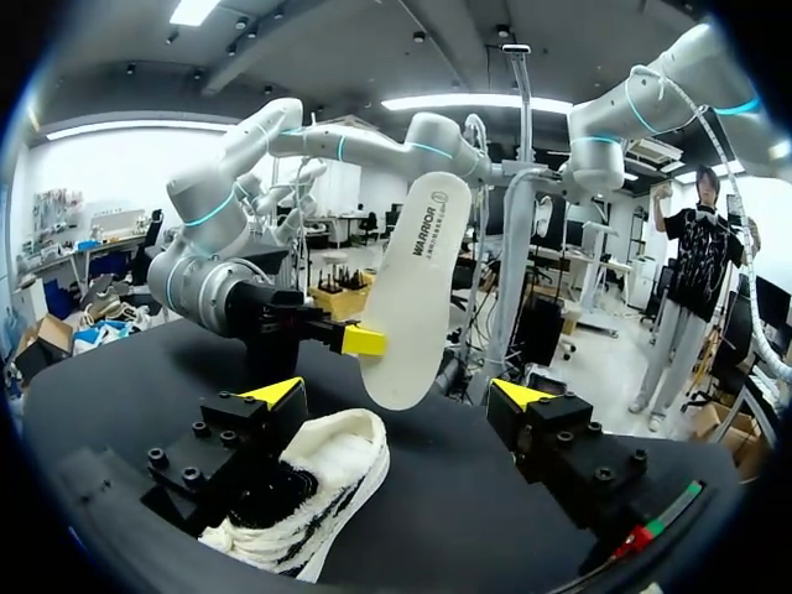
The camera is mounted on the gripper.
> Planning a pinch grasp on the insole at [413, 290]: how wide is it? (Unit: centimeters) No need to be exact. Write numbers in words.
eight centimetres
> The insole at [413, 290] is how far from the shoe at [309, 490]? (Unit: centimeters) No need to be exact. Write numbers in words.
nineteen centimetres
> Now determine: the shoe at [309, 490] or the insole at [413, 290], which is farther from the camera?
the insole
